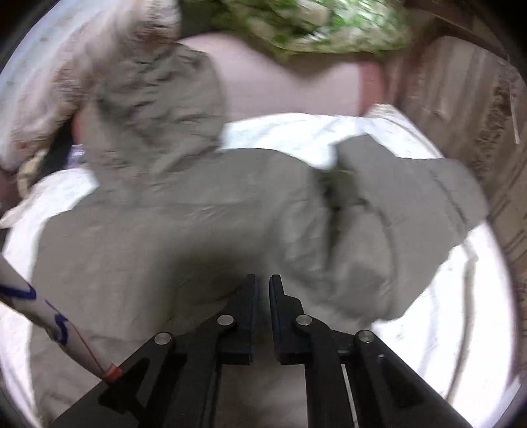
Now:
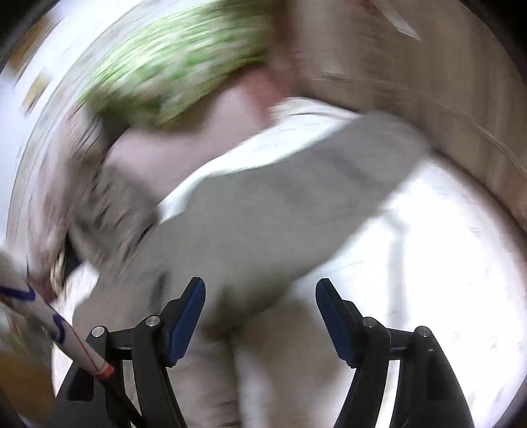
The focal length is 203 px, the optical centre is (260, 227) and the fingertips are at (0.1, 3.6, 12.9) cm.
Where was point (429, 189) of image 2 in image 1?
[483, 240]
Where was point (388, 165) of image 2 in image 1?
[473, 211]
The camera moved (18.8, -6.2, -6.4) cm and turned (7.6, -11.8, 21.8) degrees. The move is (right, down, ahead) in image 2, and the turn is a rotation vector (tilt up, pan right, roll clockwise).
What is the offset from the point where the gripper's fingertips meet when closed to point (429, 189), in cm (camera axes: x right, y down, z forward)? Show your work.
In image 1: (483, 240)
Lens distortion: too large to triangulate
Depth by eye ≈ 15.4 cm
Right of the camera ≈ 17.6 cm
Down from the camera ≈ -4.0 cm
From the fingertips = (right, down, depth) - fingertips = (17.6, -4.0, 15.4) - (0.1, 3.6, 12.9) = (17.5, -7.6, 2.5) cm
If I closed now, would that point be between the fingertips? no
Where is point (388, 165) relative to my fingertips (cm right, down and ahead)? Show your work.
In image 1: (473, 211)
Lens distortion: too large to triangulate
Depth by eye ≈ 18.1 cm
Right of the camera ≈ 13.9 cm
Down from the camera ≈ -6.8 cm
From the fingertips = (right, down, depth) - fingertips = (13.9, -6.8, 18.1) - (0.1, 3.6, 12.9) = (13.8, -10.4, 5.2) cm
If I closed now, would that point be between the fingertips? no
